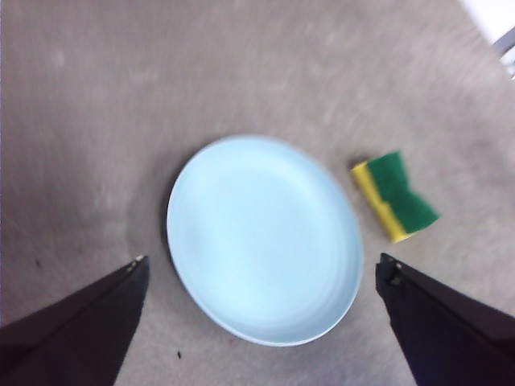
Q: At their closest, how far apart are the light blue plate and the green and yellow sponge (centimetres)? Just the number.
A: 5
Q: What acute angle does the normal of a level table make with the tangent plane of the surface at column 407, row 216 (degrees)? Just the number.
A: 62
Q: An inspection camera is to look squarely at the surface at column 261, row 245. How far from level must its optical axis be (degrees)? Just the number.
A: 90
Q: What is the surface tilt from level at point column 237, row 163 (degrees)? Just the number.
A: 21
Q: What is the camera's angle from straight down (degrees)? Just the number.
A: 37
